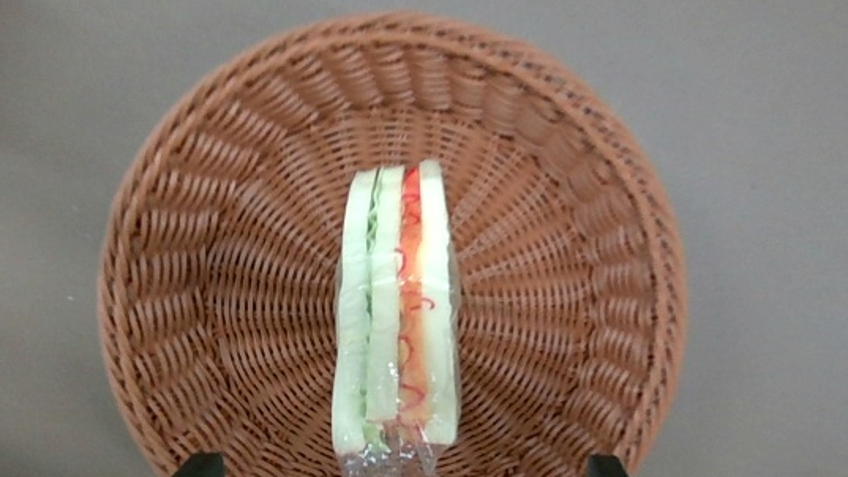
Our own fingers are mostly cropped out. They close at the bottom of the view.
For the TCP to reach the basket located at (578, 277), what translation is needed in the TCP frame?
right 8.2 cm, up 1.7 cm, forward 18.7 cm
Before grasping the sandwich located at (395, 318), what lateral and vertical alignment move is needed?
left 1.2 cm, up 1.7 cm
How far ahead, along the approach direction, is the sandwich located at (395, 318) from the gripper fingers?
9.3 cm
